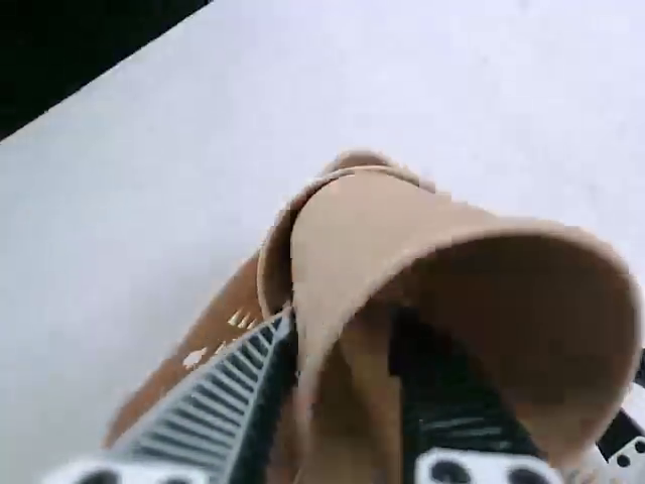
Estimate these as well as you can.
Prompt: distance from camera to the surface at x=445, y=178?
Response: Approx. 0.319 m

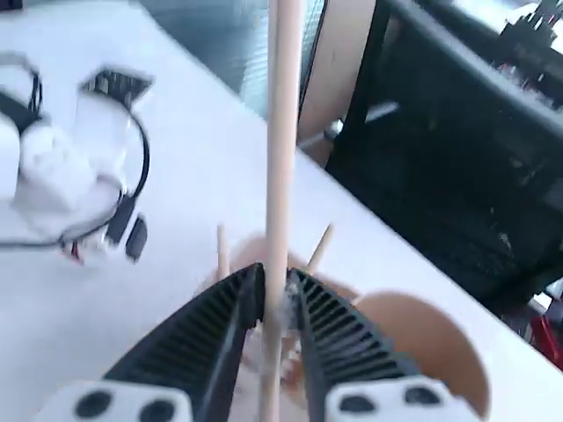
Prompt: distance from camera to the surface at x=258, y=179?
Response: Approx. 0.509 m

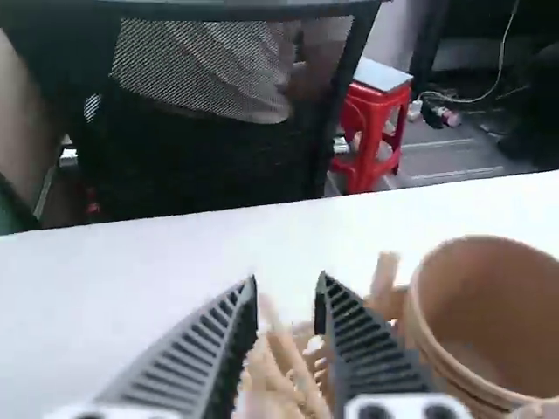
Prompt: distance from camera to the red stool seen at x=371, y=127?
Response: Approx. 1.239 m

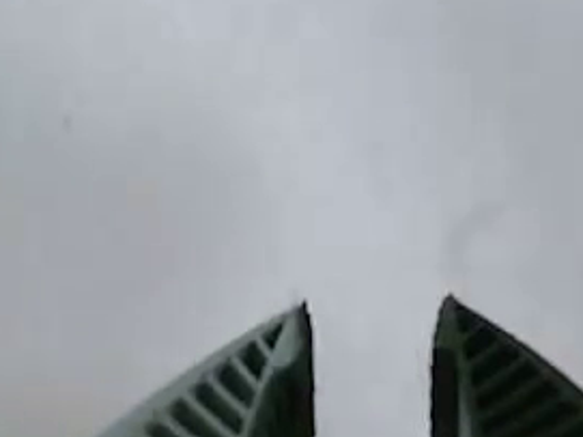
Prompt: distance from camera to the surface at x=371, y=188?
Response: Approx. 0.186 m

